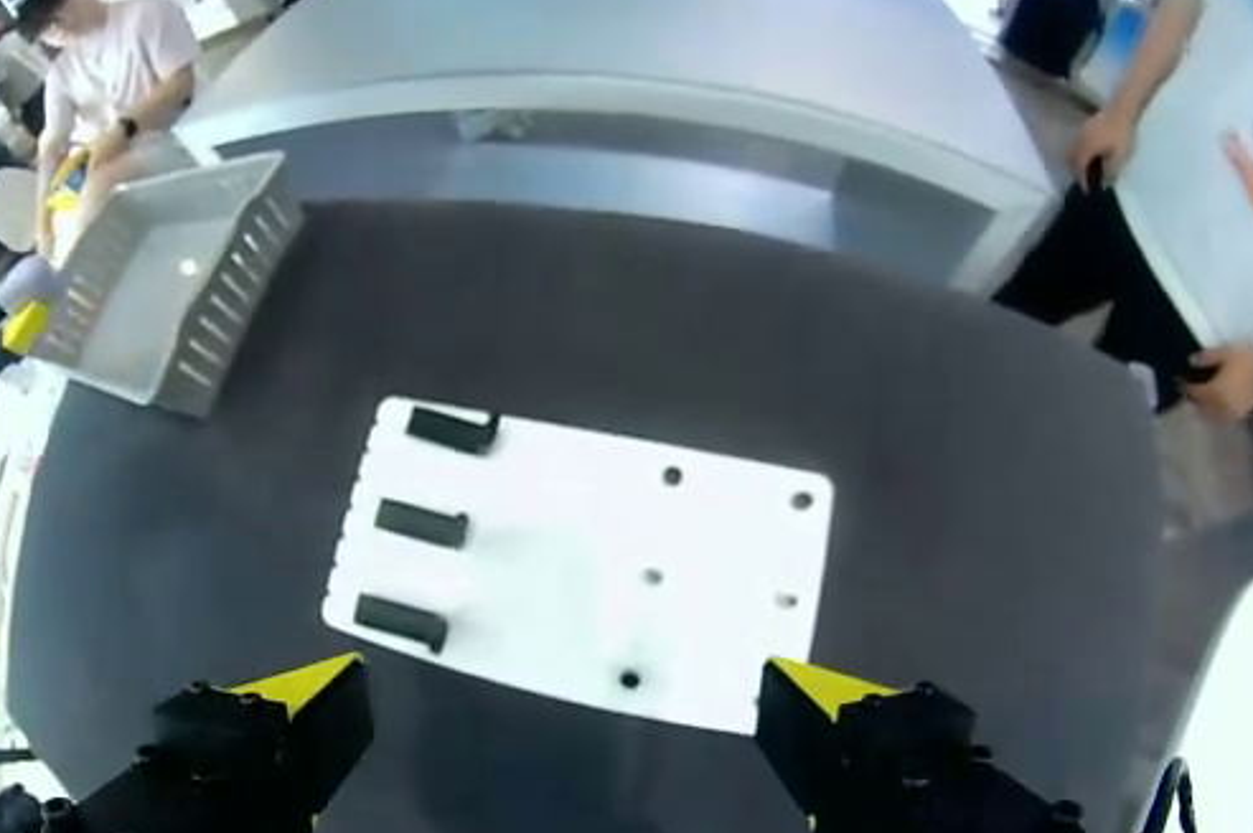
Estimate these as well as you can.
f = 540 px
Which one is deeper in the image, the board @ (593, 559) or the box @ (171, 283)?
box
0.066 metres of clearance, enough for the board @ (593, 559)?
no
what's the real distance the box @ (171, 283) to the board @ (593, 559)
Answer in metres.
0.525
